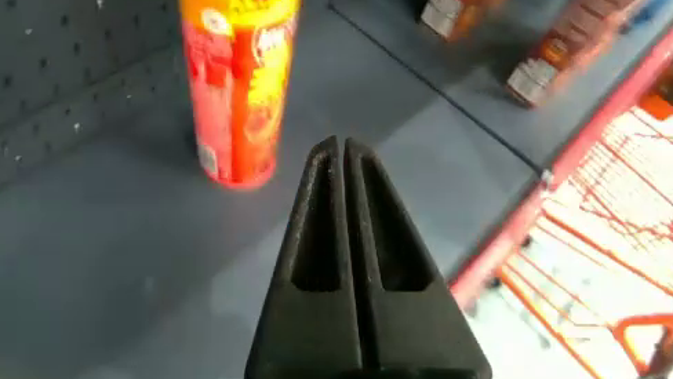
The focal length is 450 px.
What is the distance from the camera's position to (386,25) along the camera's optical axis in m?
0.495

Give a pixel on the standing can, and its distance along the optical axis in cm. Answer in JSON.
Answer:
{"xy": [237, 55], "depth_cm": 23.7}

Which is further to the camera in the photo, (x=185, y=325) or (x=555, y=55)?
(x=555, y=55)

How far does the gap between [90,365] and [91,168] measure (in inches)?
6.01

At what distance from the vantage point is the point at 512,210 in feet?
1.362

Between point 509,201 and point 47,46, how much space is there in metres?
0.388

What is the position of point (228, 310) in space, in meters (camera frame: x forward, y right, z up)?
(0.318, -0.078, -0.086)

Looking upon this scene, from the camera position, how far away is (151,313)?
0.306 metres

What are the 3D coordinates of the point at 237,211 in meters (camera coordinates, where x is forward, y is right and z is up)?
(0.357, -0.080, -0.017)

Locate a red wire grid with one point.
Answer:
[635, 241]

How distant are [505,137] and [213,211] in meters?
0.290

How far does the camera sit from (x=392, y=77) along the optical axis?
46.2 cm

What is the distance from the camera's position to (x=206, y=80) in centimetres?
26.0

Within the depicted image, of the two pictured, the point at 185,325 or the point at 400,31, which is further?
the point at 400,31

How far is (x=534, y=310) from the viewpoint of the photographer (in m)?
1.220

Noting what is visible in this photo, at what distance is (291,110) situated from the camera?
1.367 feet

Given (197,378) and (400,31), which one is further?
(400,31)

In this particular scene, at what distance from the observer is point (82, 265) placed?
12.26 inches

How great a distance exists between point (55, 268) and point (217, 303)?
118 millimetres
